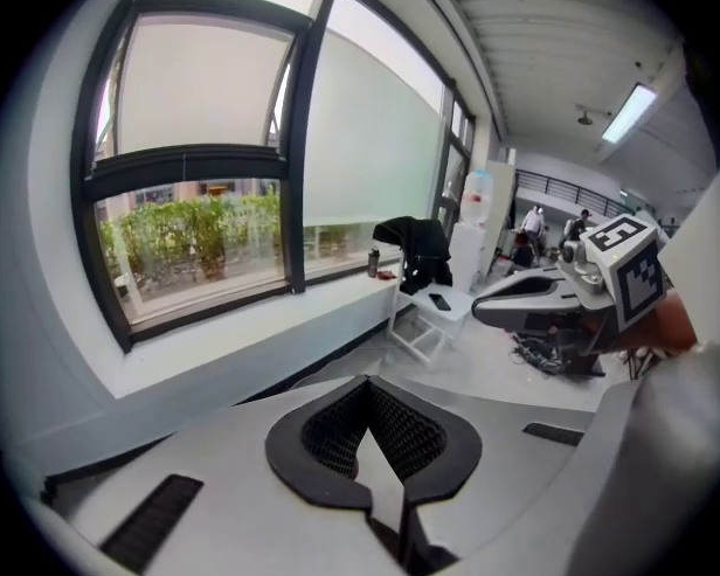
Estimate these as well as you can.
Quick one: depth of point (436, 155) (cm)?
It's about 152.9 centimeters away.
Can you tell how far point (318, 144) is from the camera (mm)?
763 millimeters or so.
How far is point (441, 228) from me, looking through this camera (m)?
Depth: 1.035 meters.
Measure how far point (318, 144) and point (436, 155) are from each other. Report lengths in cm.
My estimate is 143.3 centimeters.
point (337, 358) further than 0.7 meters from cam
Yes.
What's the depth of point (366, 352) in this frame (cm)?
It's about 110.2 centimeters away.
